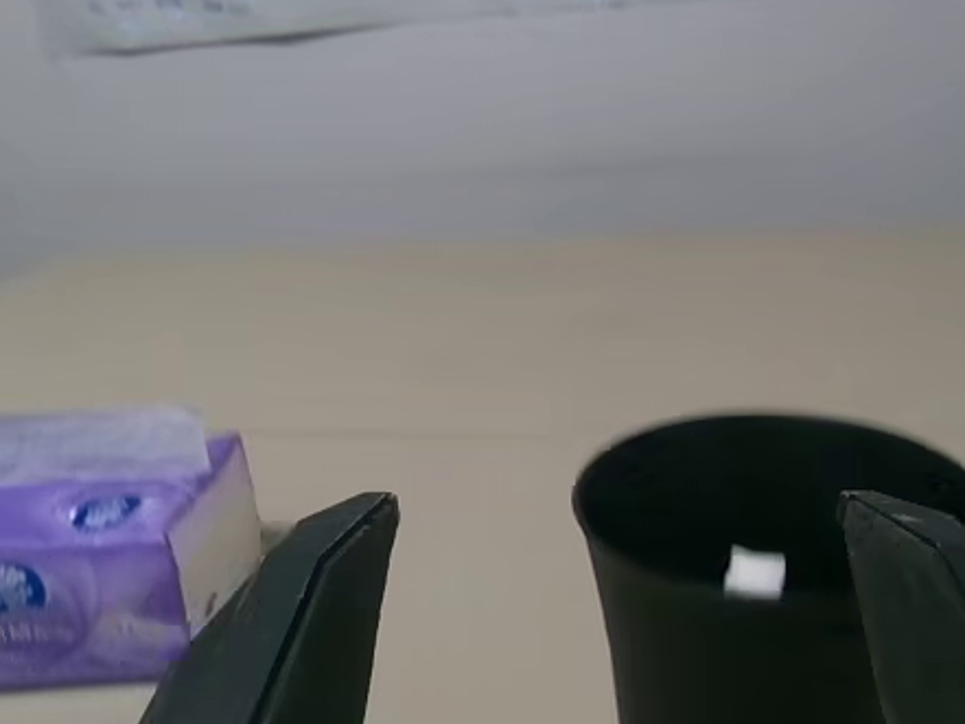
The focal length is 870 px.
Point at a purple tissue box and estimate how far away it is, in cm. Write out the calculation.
Pixel: (42, 582)
Opposite edges: (35, 484), (69, 682)
Size in the image = sqrt((69 - 35)^2 + (682 - 484)^2) = 201 px
True size: about 7.4 cm
Depth = focal length * true size / size in the image = 870 * 7.4 / 201 = 32.0 cm
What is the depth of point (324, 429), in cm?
53.5
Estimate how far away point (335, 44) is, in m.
1.199
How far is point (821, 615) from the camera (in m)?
0.141
